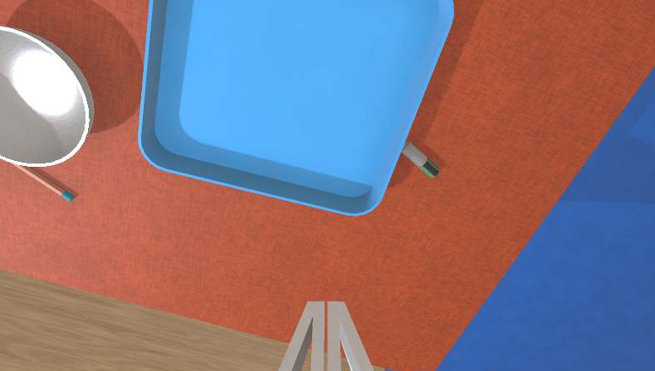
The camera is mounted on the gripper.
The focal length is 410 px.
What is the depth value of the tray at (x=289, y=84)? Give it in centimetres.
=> 41.4 cm.
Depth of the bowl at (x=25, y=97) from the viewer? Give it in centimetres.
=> 41.4 cm.
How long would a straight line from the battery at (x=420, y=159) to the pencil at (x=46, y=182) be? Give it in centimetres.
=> 42.3 cm.
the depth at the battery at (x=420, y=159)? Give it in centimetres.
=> 44.4 cm.
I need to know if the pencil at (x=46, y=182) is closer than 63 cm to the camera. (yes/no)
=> Yes.
